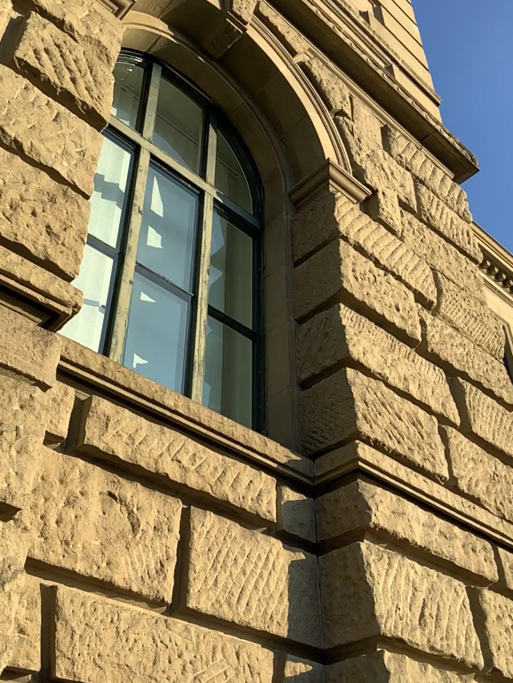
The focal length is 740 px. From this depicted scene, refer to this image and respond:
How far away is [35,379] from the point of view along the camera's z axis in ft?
8.43

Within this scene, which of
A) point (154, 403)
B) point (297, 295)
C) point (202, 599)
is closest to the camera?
point (202, 599)

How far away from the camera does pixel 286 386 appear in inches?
171

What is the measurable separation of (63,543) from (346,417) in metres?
1.68

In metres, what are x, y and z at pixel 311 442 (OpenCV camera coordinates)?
(0.29, 0.53, 3.94)

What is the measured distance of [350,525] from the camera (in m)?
3.56

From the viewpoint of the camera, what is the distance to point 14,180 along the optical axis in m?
2.91

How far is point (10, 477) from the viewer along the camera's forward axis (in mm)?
2241

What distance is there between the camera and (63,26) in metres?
3.71

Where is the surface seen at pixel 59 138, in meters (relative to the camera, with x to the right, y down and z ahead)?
(-0.87, -0.90, 3.27)

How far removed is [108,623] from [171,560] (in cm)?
42

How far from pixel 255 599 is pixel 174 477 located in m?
0.64

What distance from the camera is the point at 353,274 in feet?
15.4

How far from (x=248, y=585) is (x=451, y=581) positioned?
1.17 meters

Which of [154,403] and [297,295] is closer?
[154,403]

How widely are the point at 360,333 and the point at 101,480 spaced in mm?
1999

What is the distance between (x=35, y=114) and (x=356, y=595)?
256 cm

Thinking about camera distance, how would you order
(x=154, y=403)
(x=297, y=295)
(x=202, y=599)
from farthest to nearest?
(x=297, y=295)
(x=154, y=403)
(x=202, y=599)

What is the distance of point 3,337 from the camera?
2.57 metres

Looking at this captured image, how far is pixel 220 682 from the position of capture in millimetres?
2882

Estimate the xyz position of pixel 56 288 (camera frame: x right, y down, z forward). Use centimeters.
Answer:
(-76, -20, 282)

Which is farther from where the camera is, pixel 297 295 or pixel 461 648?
pixel 297 295
